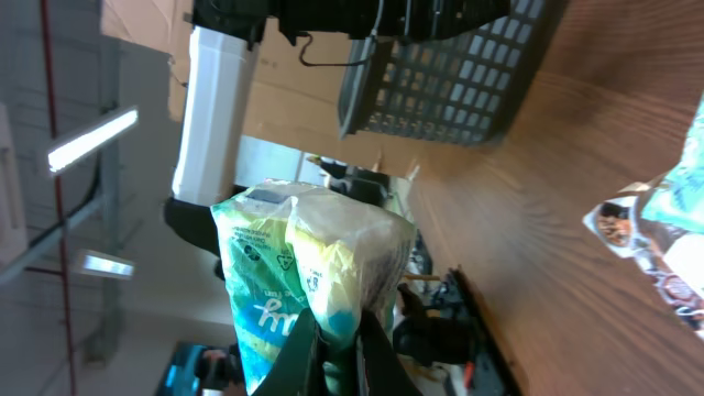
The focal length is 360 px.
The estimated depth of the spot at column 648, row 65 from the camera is 38.8 centimetres.
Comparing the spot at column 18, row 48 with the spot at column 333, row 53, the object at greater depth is the spot at column 18, row 48.
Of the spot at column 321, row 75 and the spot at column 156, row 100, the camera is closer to the spot at column 321, row 75.
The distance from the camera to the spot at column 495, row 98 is 57.9 centimetres.
